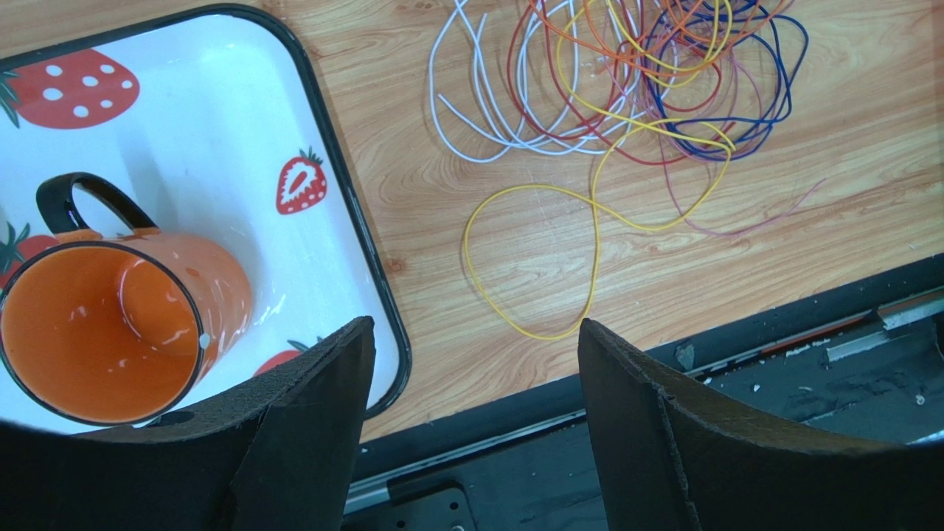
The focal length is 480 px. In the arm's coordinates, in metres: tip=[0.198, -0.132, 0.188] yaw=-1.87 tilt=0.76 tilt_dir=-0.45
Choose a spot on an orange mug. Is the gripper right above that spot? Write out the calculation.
Orange mug: at (126, 307)
Spot straight below the gripper: (439, 265)
Offset right in the image: about -0.193 m
Offset up in the image: about -0.023 m
Image right, in the arm's axes = (cos(yaw), sin(yaw)) = (cos(-1.87), sin(-1.87)) = (-0.295, -0.956)
Image up, in the arm's axes = (-sin(yaw), cos(yaw)) = (0.956, -0.295)
Move = offset right * image right + offset up * image up = -0.193 * (-0.295, -0.956) + (-0.023) * (0.956, -0.295) = (0.035, 0.191) m
Goal = tip + move = (0.198, -0.132) + (0.035, 0.191) = (0.233, 0.059) m
Length of the move = sqrt(0.035^2 + 0.191^2) = 0.194 m
Lined up (within 0.02 m)? 0.194 >= 0.02, so no
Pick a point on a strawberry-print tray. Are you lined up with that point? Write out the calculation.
Strawberry-print tray: at (172, 104)
Spot straight below the gripper: (439, 265)
Offset right in the image: about -0.161 m
Offset up in the image: about 0.099 m
Image right, in the arm's axes = (cos(yaw), sin(yaw)) = (cos(-1.87), sin(-1.87)) = (-0.295, -0.956)
Image up, in the arm's axes = (-sin(yaw), cos(yaw)) = (0.956, -0.295)
Move = offset right * image right + offset up * image up = -0.161 * (-0.295, -0.956) + 0.099 * (0.956, -0.295) = (0.142, 0.125) m
Goal = tip + move = (0.198, -0.132) + (0.142, 0.125) = (0.340, -0.007) m
Length of the move = sqrt(0.142^2 + 0.125^2) = 0.189 m
Lined up (within 0.02 m)? 0.189 >= 0.02, so no
